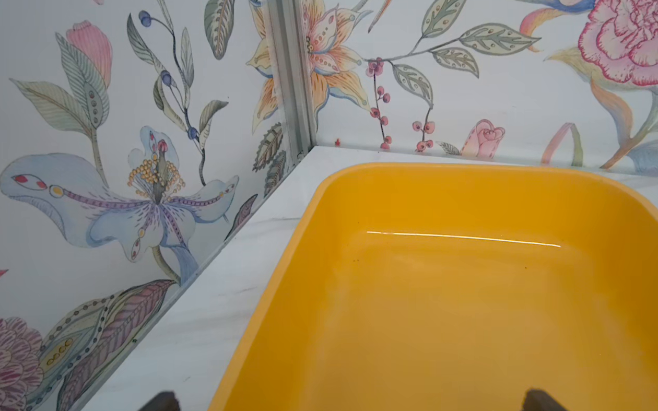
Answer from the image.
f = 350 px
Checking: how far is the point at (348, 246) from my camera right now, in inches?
It's about 13 inches away.
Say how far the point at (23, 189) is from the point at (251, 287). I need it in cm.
Roughly 17 centimeters.
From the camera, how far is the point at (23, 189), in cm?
I'd say 26 centimeters.
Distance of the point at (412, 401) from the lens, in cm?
Close to 21 centimeters.
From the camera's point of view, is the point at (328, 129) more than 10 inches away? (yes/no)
Yes.
